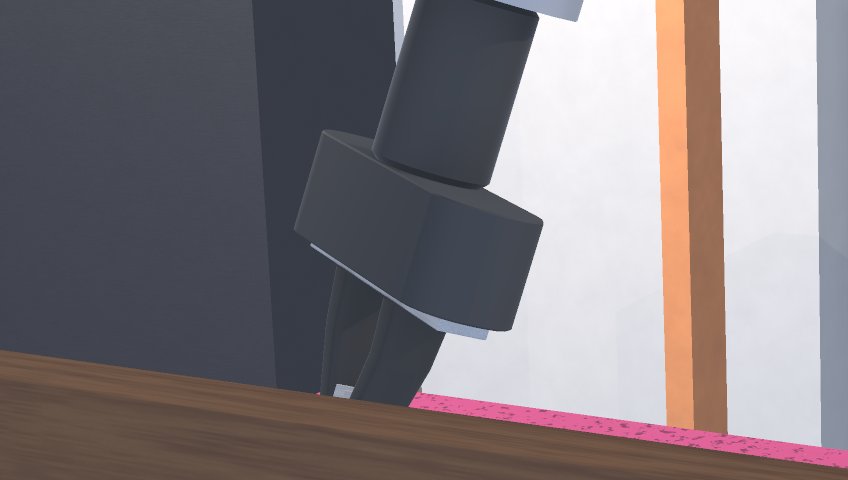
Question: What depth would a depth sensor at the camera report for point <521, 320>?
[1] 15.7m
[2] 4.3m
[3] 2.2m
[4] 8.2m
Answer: [2]

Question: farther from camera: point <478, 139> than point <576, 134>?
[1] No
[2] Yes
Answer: [1]

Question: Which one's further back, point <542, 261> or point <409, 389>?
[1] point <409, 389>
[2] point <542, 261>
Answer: [2]

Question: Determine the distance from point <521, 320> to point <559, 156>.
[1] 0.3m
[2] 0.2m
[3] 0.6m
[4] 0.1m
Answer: [1]

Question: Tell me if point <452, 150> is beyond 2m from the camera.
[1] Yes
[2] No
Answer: [2]

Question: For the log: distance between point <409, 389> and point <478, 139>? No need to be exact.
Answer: 0.1m

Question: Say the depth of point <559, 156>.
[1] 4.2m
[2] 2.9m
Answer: [1]

